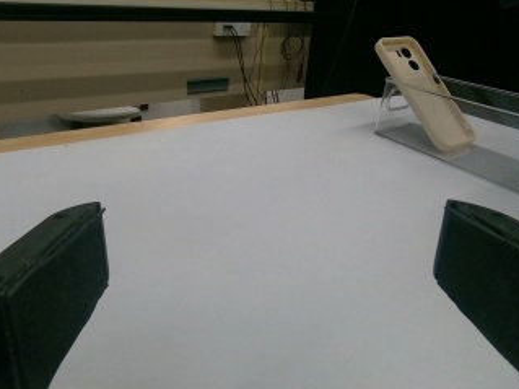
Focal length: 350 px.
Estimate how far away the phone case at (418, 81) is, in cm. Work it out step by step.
Physical span ≈ 17.4 cm
Edge pixels: (391, 38), (460, 148)
Apparent span = √((460 - 391)² + (148 - 38)²) = 130 px
Depth = focal length · physical span / apparent span = 350 · 17.4 / 130 = 46.8 cm
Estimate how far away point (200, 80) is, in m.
1.57
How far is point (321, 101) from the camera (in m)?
0.65
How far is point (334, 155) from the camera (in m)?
0.41
